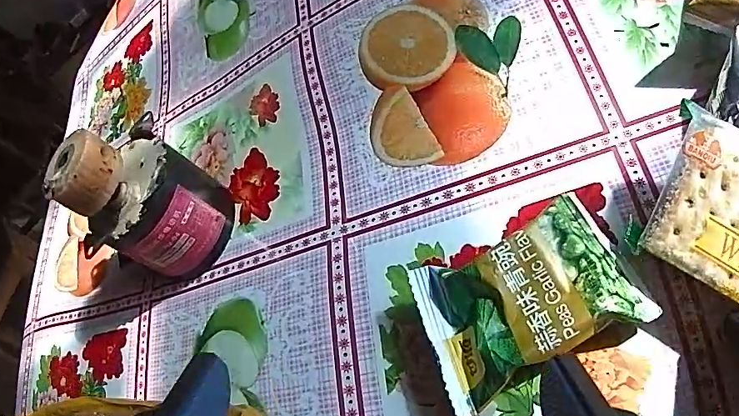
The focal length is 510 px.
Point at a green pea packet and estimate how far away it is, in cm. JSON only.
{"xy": [551, 284], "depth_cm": 15.4}
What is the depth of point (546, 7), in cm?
20.6
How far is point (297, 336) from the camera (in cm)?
20.6
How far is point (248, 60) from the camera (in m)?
0.29
